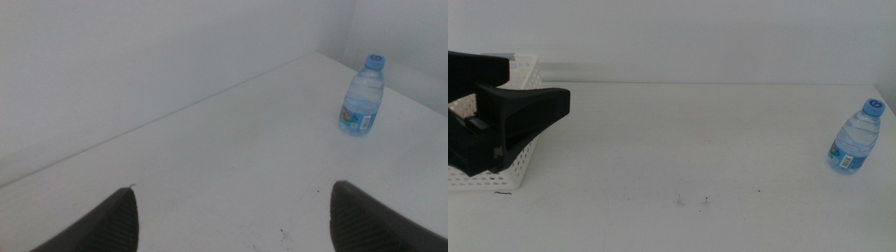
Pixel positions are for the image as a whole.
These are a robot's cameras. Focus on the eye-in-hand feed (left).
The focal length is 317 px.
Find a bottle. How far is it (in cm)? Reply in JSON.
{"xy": [362, 97], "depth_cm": 57.0}
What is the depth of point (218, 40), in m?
0.688
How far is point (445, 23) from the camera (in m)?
0.715
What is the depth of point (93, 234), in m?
0.084
